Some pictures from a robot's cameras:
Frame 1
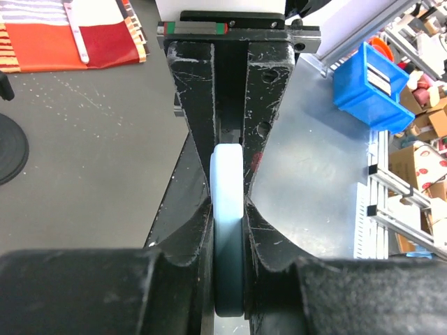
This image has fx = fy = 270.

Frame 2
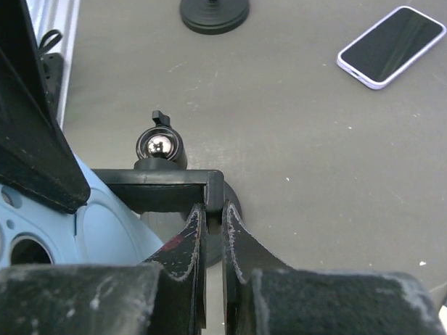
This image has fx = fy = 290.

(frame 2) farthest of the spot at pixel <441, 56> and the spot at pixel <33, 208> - The spot at pixel <441, 56>.
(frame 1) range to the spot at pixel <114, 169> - 43.3cm.
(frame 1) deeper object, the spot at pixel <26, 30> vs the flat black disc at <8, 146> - The spot at pixel <26, 30>.
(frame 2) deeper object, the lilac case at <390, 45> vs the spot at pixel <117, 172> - The lilac case at <390, 45>.
